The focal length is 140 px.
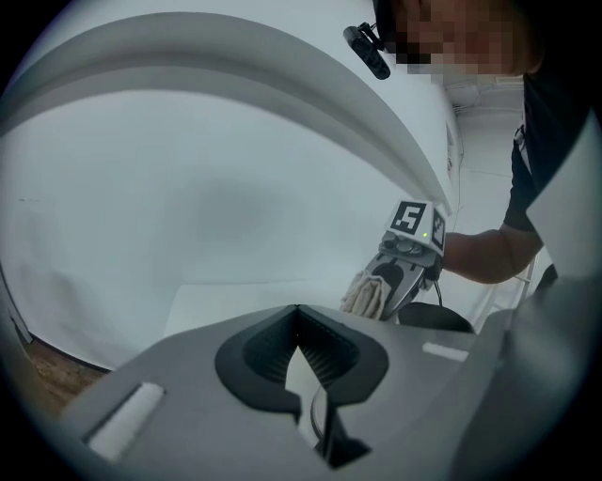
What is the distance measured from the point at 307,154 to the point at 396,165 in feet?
1.829

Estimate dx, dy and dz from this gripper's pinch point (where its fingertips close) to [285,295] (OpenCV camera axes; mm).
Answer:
(-56, 131, 336)

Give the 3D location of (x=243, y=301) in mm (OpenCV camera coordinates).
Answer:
(-164, 178, 374)

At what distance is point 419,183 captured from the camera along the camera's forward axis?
2.667ft

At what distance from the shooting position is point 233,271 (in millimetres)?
422

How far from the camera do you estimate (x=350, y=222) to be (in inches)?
22.96

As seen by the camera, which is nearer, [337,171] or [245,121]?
[245,121]

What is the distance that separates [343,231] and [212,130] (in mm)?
568

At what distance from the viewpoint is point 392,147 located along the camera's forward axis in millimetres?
555

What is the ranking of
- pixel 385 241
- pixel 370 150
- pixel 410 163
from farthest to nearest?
pixel 410 163, pixel 370 150, pixel 385 241

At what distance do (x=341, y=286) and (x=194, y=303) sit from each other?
0.538m

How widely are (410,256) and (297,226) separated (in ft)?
1.135

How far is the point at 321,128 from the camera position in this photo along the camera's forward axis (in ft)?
1.308

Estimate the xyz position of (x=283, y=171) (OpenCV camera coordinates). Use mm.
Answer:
(-49, -202, 395)

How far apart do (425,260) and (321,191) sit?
380mm

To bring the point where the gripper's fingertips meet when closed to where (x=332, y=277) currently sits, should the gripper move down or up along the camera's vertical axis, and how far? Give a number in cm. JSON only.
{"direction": "down", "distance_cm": 12.6}

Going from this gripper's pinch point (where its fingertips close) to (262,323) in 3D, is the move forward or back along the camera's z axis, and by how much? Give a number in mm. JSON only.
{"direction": "back", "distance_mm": 33}

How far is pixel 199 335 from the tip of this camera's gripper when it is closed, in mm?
81

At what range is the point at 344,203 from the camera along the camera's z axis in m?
0.537

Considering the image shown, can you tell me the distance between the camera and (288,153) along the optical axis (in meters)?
0.383

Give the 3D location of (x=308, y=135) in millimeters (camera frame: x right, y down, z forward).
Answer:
(25, -328, 389)

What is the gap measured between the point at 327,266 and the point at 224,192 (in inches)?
18.97

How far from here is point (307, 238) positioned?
508mm

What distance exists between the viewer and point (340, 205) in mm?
532

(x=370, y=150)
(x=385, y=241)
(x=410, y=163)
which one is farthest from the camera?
(x=410, y=163)

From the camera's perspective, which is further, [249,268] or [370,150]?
[370,150]

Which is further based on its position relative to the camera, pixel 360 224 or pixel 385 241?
pixel 360 224
